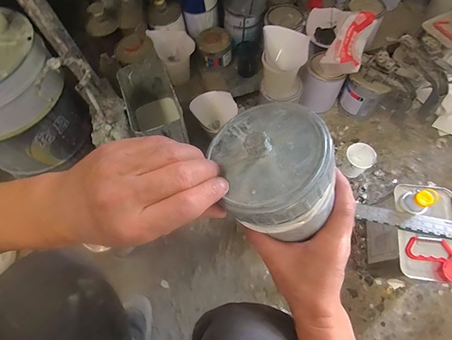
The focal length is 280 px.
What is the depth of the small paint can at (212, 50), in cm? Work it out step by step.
Edge pixels: (214, 26), (214, 68)
Actual span ≈ 12.0 cm
Apparent span = 68 - 26 = 42 px
Distance from the camera = focal length × actual span / apparent span = 280 × 12.0 / 42 = 80.0 cm
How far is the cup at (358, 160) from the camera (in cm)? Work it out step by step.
Edge pixels: (340, 171), (373, 148)
Actual span ≈ 10.1 cm
Apparent span = √((373 - 340)² + (171 - 148)²) = 40 px
Distance from the camera = focal length × actual span / apparent span = 280 × 10.1 / 40 = 70.7 cm
